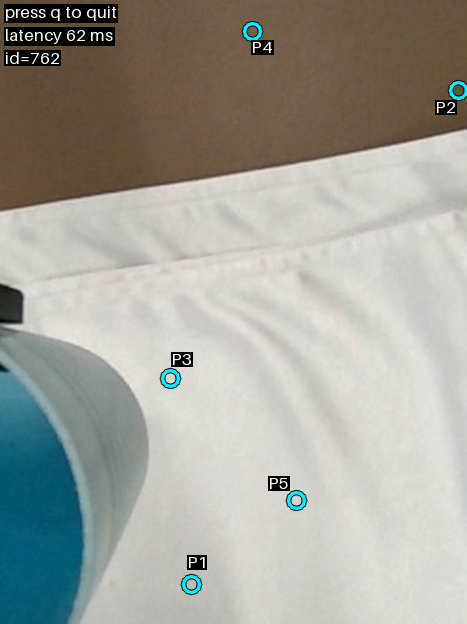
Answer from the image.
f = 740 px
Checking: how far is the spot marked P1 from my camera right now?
Approx. 39.5 cm

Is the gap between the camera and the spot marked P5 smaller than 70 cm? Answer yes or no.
Yes

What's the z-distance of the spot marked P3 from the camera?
Approx. 40.3 cm

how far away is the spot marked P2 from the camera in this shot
Approx. 40.2 cm

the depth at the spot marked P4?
Approx. 41.3 cm

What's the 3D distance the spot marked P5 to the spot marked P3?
Approx. 9.5 cm

